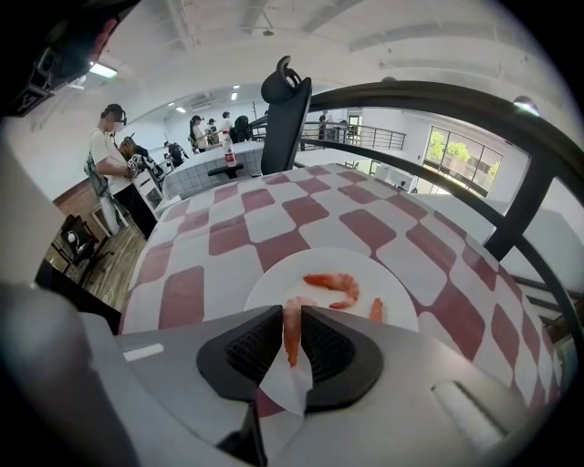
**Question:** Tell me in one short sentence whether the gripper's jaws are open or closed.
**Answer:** The gripper is nearly closed, with its jaws pinching a shrimp.

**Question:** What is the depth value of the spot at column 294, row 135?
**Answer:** 43.2 cm

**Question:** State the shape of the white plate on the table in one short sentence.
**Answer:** The white plate is round.

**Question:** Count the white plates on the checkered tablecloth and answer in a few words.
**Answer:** One white plate.

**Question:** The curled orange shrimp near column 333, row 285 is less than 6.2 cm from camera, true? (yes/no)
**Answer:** No

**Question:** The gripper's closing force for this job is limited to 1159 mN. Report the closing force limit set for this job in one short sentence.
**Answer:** The closing force limit is 1159 mN.

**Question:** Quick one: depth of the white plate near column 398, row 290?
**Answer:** 10.8 cm

